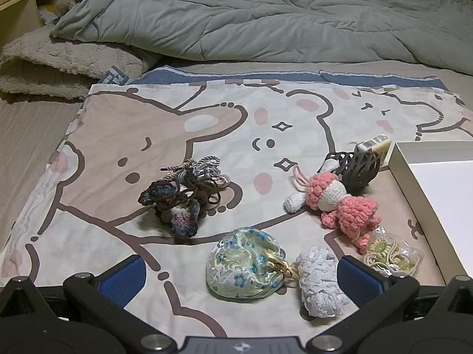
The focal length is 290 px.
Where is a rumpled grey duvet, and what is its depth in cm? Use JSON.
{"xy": [281, 12], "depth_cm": 77.8}
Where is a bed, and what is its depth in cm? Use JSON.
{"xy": [28, 148], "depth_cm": 50.6}
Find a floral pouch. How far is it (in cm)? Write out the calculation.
Position in the image: (242, 266)
Endpoints: (240, 300), (253, 228)
Size in pixels = √((253 - 240)² + (300 - 228)²) = 73 px
Physical size ≈ 8.5 cm
Depth = focal length · physical size / size in pixels = 290 · 8.5 / 73 = 33.8 cm
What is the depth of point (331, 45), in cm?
74.9
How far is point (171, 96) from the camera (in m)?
0.584
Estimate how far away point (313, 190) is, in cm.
37.8
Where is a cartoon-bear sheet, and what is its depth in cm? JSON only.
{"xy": [172, 124], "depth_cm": 53.7}
